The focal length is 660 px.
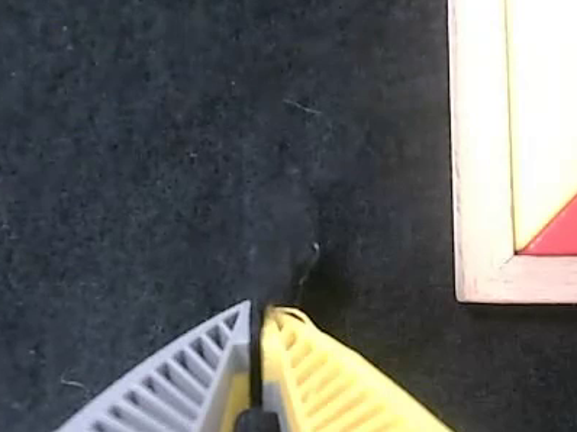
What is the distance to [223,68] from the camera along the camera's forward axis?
0.147m

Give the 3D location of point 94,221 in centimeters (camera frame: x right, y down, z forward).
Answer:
(-4.3, 0.1, 14.5)

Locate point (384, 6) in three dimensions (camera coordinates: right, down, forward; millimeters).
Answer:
(21, -46, 146)

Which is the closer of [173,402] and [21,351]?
[173,402]

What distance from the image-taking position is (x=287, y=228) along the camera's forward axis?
0.142 meters

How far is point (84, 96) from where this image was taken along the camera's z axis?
149mm

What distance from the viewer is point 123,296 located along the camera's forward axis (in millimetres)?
143

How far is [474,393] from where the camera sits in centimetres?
13.5

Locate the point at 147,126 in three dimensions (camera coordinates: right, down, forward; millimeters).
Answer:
(-31, -20, 147)

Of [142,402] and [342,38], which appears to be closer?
[142,402]

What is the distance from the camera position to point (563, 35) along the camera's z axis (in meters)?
0.140

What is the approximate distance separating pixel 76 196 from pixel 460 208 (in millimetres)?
83

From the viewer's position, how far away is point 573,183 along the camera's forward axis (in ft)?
0.448

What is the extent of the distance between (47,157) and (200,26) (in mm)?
45

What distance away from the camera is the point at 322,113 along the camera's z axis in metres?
0.144

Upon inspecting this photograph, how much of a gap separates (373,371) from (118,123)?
3.15 inches

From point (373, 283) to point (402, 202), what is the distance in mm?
18

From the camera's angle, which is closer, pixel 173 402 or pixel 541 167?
pixel 173 402

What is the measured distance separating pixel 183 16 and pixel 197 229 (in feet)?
0.159

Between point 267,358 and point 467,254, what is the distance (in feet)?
0.159

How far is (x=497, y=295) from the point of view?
13.5 cm
